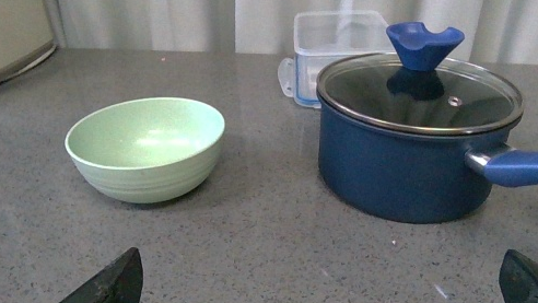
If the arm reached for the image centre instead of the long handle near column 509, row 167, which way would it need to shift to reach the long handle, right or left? Right
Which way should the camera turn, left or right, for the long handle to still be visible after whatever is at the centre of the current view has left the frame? Right
